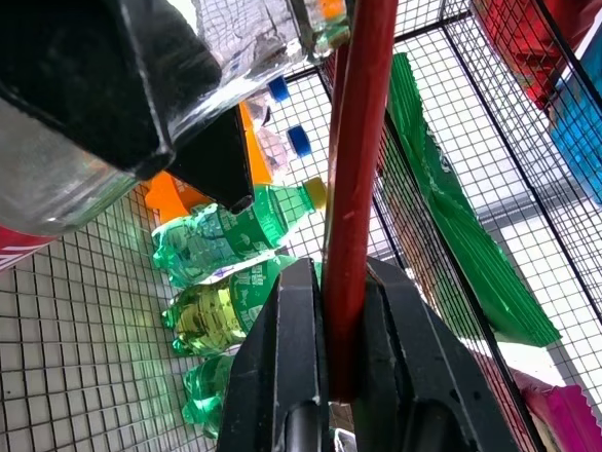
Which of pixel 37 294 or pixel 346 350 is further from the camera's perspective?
pixel 37 294

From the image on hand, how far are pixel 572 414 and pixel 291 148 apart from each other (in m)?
0.293

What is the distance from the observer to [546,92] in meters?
0.331

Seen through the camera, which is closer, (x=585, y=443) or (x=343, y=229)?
(x=343, y=229)

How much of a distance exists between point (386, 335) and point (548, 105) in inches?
13.61

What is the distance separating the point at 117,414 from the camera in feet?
0.760

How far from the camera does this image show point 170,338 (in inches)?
12.77

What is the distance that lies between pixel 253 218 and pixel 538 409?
8.86 inches

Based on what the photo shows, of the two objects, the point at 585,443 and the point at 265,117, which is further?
the point at 265,117

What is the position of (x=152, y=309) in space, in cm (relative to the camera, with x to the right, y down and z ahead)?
(-11.6, 6.6, 31.3)

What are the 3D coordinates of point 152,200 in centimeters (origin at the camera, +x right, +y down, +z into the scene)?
(-13.6, -2.3, 36.9)

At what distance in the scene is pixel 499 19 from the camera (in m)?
0.343

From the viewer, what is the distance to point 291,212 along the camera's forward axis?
342mm

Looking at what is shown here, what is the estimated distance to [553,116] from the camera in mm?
330

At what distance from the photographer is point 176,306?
0.327 metres

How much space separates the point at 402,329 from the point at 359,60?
4.5 cm

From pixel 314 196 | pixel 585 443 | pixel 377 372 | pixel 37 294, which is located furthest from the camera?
pixel 314 196

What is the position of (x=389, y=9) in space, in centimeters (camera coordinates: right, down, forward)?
(1.4, -3.5, 6.6)

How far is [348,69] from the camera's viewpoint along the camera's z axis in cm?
6.6

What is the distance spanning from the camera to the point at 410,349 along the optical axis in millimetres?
65

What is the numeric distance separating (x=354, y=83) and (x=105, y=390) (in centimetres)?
23.5

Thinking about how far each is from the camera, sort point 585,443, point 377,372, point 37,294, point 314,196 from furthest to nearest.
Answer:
point 314,196 > point 37,294 > point 585,443 > point 377,372

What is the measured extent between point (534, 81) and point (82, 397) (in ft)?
1.296
